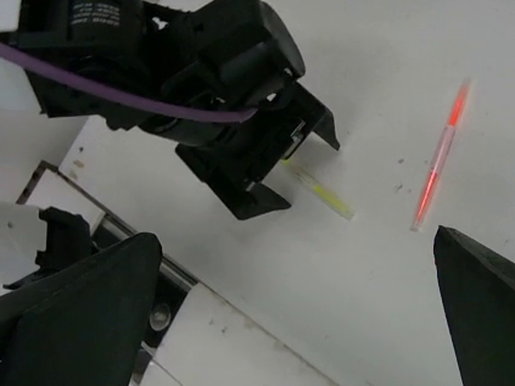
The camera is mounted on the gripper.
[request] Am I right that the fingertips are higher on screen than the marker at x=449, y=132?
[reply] no
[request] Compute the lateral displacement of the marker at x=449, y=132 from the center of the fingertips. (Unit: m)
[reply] 0.134 to the right
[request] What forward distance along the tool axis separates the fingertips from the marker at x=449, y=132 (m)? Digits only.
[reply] 0.239
